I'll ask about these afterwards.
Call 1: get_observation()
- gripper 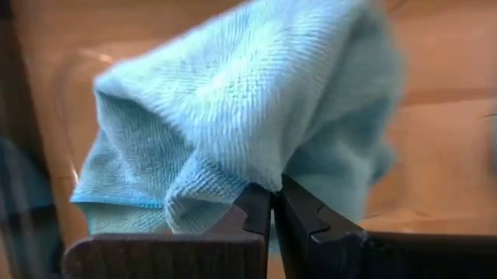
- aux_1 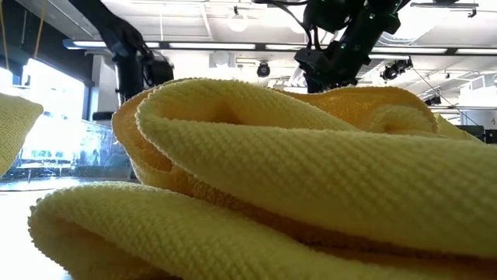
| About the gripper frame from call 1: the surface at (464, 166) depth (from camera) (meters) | 0.188 |
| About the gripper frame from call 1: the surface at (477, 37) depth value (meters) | 0.176 |
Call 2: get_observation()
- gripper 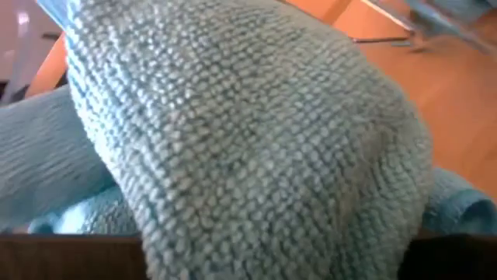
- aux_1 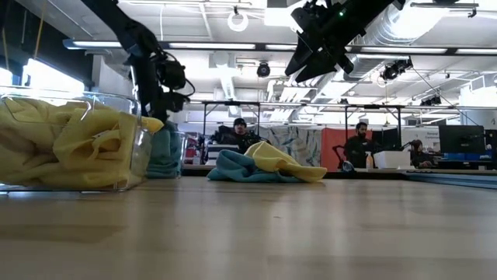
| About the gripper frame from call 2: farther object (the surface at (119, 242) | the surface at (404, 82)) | surface at (404, 82) |
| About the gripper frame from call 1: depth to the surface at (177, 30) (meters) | 0.165 |
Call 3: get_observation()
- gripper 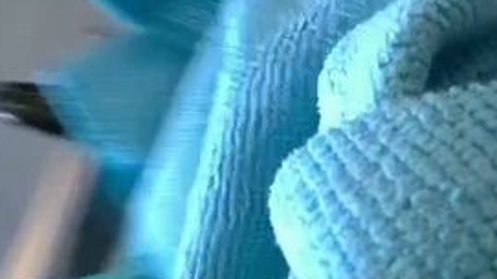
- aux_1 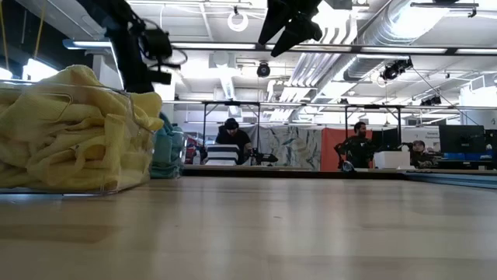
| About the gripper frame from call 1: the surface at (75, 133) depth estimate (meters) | 0.170 |
